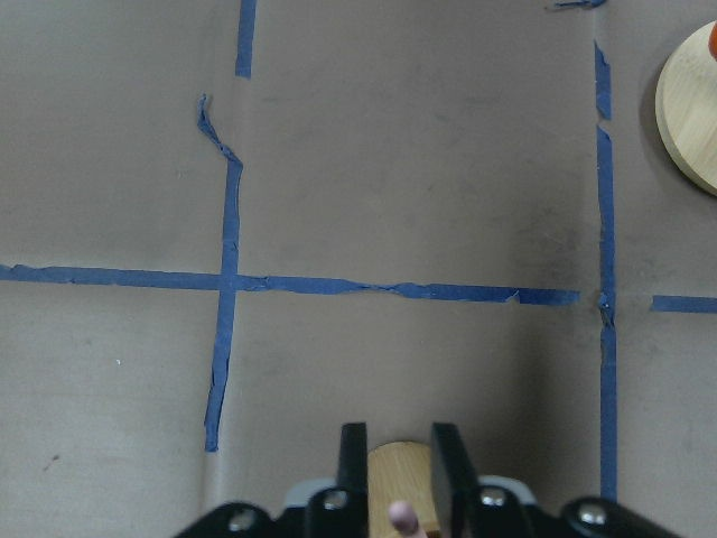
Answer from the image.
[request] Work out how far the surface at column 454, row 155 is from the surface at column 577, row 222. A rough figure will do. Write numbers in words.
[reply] three inches
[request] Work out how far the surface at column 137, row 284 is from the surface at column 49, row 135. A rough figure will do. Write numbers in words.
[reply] four inches
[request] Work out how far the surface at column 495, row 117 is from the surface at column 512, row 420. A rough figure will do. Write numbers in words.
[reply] eight inches
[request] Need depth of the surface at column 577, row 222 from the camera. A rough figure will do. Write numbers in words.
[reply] thirteen inches
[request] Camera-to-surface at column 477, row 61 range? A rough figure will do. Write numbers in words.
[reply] thirteen inches
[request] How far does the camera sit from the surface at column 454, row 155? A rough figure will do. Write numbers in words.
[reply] thirteen inches
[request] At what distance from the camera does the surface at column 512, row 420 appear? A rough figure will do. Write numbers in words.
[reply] twelve inches
